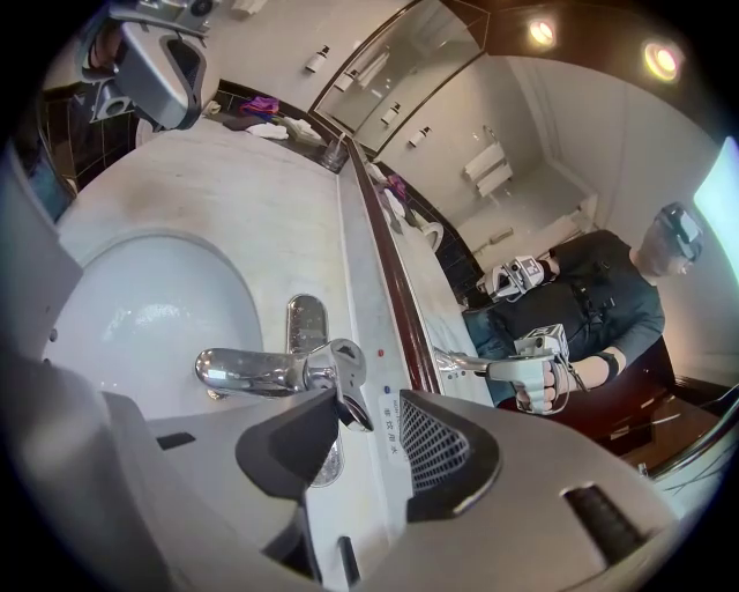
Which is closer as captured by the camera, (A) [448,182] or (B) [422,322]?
(B) [422,322]

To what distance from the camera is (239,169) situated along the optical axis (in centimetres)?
31.8

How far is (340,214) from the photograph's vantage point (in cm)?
48.7

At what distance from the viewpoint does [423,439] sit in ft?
0.25

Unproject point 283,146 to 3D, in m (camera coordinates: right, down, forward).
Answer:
(-0.344, -0.604, 0.512)

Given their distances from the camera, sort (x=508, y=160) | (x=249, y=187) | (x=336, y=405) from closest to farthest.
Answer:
(x=336, y=405) → (x=249, y=187) → (x=508, y=160)

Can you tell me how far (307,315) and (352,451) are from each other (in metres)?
0.21

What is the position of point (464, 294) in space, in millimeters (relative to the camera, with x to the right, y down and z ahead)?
(1047, -62, 1818)

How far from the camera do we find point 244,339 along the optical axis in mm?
199

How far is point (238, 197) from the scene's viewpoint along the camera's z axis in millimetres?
284

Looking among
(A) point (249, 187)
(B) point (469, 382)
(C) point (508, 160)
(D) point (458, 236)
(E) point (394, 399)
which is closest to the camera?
(E) point (394, 399)

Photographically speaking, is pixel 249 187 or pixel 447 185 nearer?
pixel 249 187

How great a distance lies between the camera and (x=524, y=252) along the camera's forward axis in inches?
47.19

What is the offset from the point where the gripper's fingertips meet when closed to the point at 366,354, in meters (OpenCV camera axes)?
(0.000, 0.036, 0.171)

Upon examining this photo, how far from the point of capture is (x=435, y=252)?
1.84m

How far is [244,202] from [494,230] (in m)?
1.87

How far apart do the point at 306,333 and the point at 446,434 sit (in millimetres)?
230

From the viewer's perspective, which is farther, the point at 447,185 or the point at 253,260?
the point at 447,185

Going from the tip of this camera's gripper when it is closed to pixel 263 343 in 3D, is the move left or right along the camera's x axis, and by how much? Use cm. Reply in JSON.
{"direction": "left", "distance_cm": 13.8}

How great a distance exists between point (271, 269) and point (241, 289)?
0.200 feet

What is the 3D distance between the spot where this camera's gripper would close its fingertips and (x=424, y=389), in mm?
114

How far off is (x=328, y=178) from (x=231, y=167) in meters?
0.36

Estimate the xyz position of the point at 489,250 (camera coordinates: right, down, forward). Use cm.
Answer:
(111.6, -46.8, 143.9)

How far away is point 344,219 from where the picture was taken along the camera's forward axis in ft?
1.52

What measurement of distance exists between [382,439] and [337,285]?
27.9 cm

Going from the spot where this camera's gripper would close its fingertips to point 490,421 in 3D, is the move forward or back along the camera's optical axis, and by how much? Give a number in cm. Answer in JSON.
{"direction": "back", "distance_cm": 5.3}

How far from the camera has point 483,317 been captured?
63.8 cm
